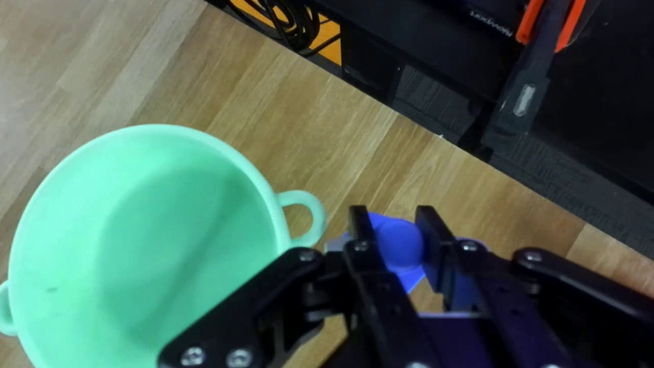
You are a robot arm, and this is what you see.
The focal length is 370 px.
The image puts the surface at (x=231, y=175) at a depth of 10 inches.
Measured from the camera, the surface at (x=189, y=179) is 10 inches away.
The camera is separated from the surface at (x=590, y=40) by 10 inches.
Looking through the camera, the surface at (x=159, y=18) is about 11 inches away.
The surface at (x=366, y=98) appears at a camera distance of 10 inches.
